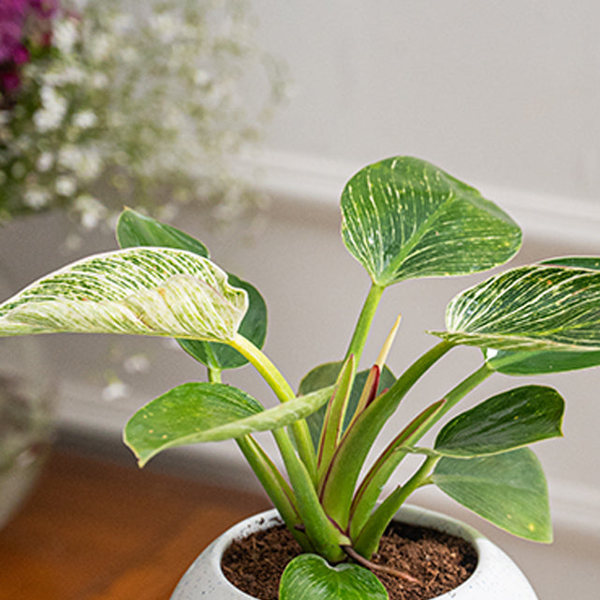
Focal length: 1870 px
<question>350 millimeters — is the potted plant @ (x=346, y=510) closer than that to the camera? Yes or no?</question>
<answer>no</answer>
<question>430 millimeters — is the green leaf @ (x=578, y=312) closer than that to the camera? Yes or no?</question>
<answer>no</answer>
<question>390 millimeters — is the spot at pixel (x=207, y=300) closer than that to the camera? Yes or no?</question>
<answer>no</answer>
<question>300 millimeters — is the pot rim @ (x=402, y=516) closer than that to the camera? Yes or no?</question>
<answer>no</answer>
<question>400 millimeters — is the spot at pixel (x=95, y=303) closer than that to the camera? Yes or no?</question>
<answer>no</answer>
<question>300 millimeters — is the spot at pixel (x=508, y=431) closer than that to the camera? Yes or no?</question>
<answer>no</answer>
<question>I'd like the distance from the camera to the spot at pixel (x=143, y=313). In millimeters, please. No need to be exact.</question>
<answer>approx. 623 millimeters</answer>
